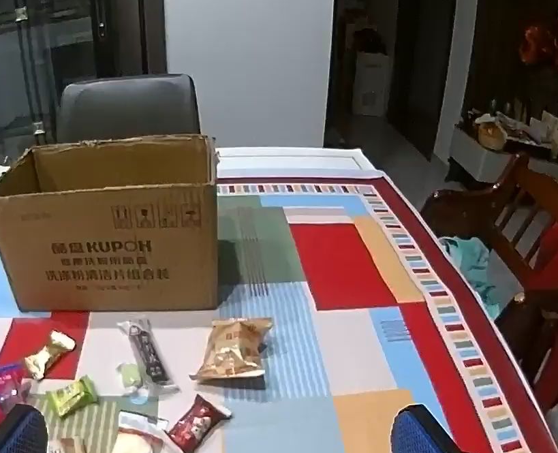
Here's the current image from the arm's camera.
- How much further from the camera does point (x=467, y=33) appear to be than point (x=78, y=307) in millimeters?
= 1850
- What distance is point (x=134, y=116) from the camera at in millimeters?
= 1020
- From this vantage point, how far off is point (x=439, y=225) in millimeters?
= 884
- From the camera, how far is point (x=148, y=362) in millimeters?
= 360
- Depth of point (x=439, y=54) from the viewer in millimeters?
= 2710
